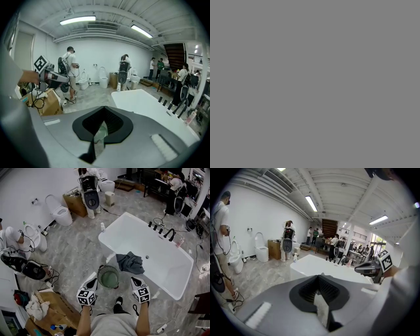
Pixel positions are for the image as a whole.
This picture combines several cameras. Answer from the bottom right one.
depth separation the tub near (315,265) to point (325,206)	1.18 m
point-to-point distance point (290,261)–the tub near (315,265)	1.29 m
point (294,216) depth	2.50 m
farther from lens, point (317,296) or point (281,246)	point (281,246)
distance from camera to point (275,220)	1.62 m
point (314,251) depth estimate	3.68 m
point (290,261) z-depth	1.73 m
